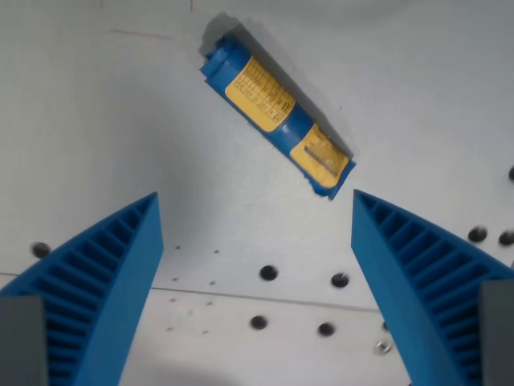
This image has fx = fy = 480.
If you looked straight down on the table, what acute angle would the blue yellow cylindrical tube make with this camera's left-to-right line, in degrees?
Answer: 46°
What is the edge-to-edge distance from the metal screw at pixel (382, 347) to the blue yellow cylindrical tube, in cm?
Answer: 18.7 centimeters
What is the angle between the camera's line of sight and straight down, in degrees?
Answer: 25°
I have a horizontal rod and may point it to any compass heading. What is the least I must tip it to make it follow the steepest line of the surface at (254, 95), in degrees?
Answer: 6°
